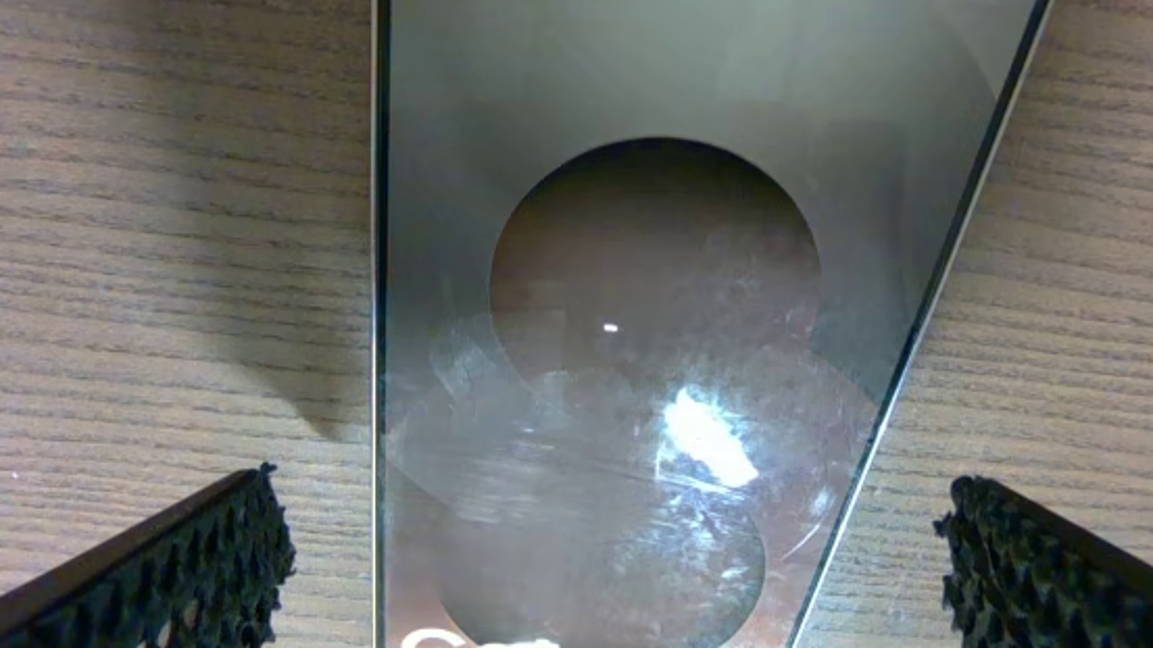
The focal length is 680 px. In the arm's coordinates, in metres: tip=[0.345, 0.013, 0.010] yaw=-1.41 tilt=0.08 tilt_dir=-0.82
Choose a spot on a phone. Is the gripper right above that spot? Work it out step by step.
Phone: pixel (649, 255)
Going straight down, the gripper lands at: (619, 436)
Gap right in the picture ≈ 0.004 m
Gap up in the picture ≈ 0.032 m
Picture right, in the arm's axes = (cos(yaw), sin(yaw)) = (cos(-1.41), sin(-1.41)) = (0.160, -0.987)
Picture up, in the arm's axes = (-sin(yaw), cos(yaw)) = (0.987, 0.160)
Move = gap right × picture right + gap up × picture up = 0.004 × (0.160, -0.987) + 0.032 × (0.987, 0.160) = (0.032, 0.001) m
Goal = tip + move = (0.345, 0.013) + (0.032, 0.001) = (0.377, 0.014) m
Length of the move = √(0.032² + 0.001²) = 0.032 m
Lined up (within 0.02 m)? 0.032 ≥ 0.02, so no
